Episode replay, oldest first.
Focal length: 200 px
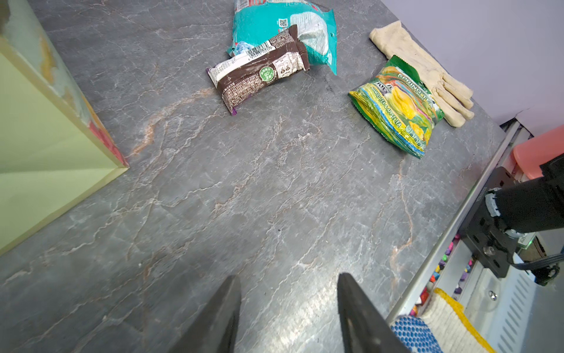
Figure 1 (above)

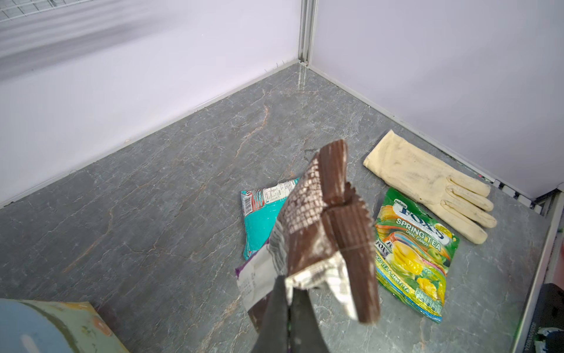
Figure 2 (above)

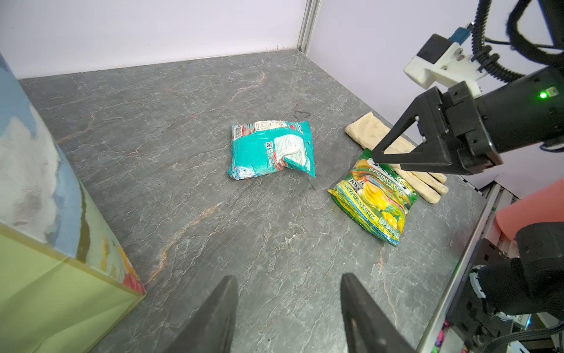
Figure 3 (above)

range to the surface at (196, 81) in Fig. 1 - 23.6 centimeters
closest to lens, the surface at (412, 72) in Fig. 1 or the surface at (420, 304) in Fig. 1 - The surface at (420, 304) in Fig. 1
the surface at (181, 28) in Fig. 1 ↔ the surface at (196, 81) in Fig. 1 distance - 8.7 centimeters
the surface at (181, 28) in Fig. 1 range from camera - 26.3 centimeters
